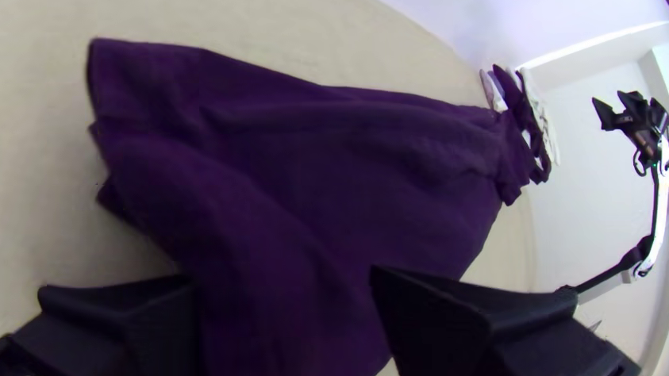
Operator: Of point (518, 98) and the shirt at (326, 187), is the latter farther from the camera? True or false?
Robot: false
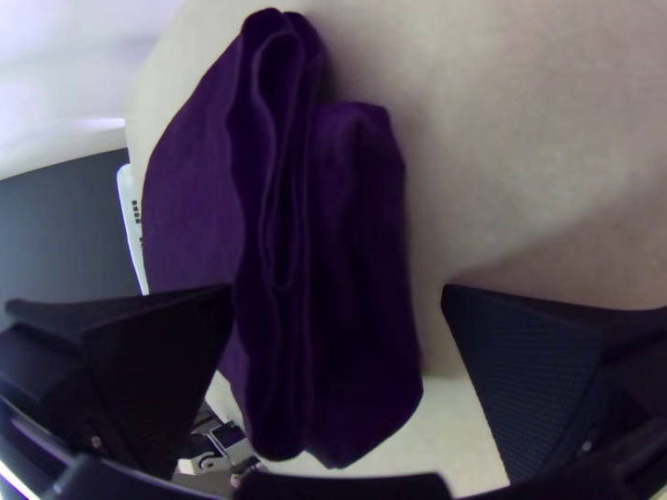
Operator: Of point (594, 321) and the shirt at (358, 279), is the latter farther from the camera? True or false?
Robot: true
